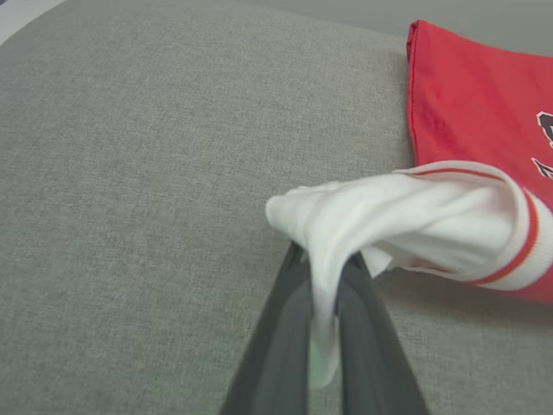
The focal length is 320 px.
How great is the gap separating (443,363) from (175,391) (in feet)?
0.417

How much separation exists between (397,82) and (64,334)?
277 millimetres

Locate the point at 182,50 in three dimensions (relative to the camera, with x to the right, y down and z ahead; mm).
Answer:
(-76, -128, 261)

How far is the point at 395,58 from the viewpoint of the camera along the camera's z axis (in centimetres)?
27.7

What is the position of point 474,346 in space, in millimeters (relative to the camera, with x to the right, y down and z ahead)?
(102, 72, 153)

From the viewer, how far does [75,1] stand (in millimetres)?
320

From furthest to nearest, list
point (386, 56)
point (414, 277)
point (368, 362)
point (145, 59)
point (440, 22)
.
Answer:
point (440, 22)
point (386, 56)
point (145, 59)
point (414, 277)
point (368, 362)

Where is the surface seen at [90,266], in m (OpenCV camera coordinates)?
(-0.094, 0.030, 0.170)

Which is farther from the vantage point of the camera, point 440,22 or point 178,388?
point 440,22

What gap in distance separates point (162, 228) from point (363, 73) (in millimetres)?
201

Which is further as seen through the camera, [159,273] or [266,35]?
[266,35]

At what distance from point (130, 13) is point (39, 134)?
15.5 centimetres

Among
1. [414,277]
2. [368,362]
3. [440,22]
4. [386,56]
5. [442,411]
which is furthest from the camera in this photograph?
[440,22]

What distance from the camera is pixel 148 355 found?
15.0cm

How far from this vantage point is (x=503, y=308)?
6.37 inches

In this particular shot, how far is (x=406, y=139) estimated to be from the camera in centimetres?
21.9

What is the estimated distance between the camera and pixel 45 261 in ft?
0.561

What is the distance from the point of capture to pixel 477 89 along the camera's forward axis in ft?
0.786

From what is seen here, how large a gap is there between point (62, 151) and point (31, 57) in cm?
11.7

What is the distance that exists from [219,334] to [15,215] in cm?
13.2

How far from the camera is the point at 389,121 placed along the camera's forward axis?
228mm

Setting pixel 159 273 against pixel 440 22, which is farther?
pixel 440 22

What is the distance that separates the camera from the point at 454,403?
0.466ft
